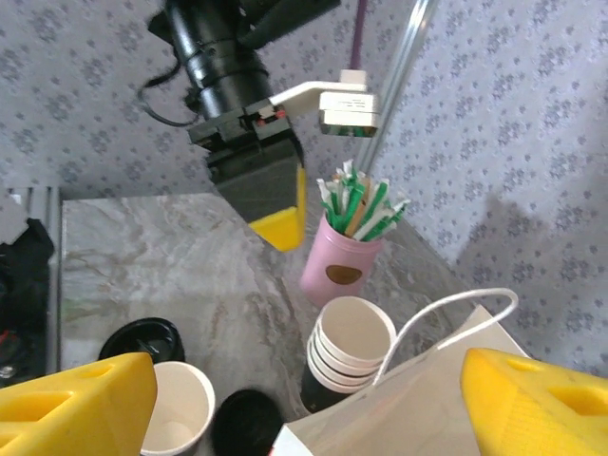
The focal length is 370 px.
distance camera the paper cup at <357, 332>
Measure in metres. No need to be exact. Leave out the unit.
0.46
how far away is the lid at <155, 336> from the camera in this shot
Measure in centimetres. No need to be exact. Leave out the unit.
45
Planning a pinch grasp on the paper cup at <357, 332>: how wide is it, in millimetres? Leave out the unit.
86
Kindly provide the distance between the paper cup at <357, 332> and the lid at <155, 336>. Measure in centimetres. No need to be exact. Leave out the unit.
25
